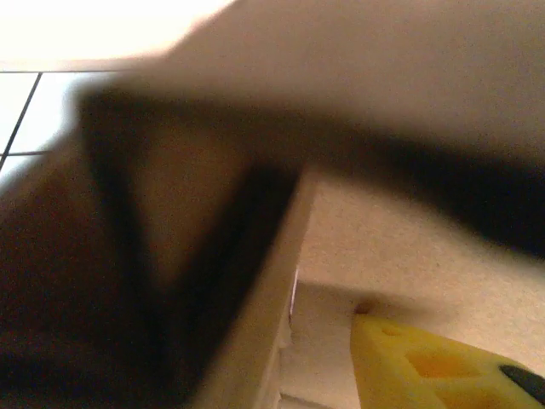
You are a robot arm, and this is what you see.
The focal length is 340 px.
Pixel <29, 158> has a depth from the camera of 26.6 cm.
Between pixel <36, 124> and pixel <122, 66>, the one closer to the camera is pixel <36, 124>.
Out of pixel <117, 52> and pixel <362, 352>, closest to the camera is pixel <362, 352>.
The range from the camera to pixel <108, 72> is 32.2 cm.
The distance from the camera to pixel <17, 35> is 32.5 cm.
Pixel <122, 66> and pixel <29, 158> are 12.6 cm apart.
